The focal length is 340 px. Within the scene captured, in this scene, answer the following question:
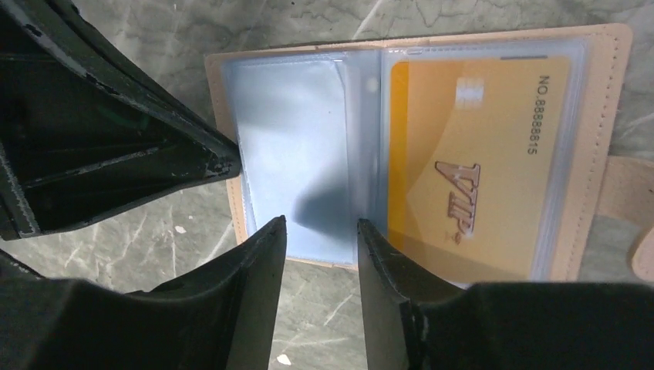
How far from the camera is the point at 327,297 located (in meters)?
0.18

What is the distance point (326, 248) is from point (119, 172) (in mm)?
97

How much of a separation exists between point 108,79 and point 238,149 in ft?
0.22

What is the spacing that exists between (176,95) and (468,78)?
14.1cm

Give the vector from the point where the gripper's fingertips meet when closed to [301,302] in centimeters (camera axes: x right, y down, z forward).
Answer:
(-1.3, 5.0, 4.2)

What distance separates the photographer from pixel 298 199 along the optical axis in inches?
6.44

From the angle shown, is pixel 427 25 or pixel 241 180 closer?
pixel 427 25

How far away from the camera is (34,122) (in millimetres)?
106

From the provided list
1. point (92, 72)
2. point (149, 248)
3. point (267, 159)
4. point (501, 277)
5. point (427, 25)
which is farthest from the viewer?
point (149, 248)

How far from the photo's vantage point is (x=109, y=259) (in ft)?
0.83

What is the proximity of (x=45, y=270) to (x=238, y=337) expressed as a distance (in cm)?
33.5

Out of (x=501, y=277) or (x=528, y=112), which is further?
(x=501, y=277)

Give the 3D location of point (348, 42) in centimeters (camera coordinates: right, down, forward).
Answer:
(0.6, -5.6, 13.1)

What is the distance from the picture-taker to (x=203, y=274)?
0.08 m

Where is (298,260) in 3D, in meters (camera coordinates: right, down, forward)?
(-0.018, 0.042, 0.181)

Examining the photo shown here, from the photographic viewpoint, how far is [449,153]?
0.428 ft

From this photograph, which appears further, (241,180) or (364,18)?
(241,180)

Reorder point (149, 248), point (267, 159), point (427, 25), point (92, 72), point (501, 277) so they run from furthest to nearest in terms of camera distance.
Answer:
point (149, 248)
point (267, 159)
point (501, 277)
point (427, 25)
point (92, 72)

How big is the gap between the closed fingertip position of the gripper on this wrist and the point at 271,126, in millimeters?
50

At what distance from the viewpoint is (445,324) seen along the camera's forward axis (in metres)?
0.04

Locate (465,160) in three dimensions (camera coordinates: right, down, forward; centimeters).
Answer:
(5.1, -0.9, 12.9)

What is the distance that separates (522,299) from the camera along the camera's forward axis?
0.03 m

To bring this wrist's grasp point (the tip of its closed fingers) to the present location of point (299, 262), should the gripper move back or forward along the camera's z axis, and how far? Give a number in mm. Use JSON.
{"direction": "forward", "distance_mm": 32}

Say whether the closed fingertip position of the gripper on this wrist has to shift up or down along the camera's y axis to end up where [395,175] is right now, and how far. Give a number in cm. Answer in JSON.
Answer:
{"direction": "up", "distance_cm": 2.2}

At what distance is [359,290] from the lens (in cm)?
17.3

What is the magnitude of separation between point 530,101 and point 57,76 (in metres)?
0.15
